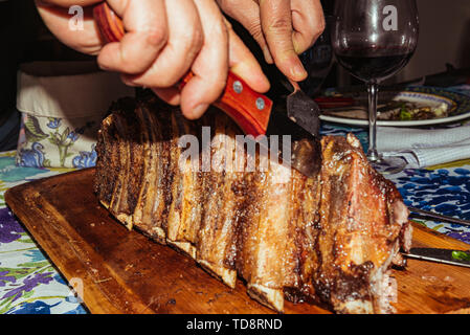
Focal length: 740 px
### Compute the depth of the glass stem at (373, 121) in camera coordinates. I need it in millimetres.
811

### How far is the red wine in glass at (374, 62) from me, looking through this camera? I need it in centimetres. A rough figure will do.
77

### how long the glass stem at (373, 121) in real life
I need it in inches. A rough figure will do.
3

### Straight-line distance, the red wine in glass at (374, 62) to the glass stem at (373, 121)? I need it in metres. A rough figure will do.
0.07

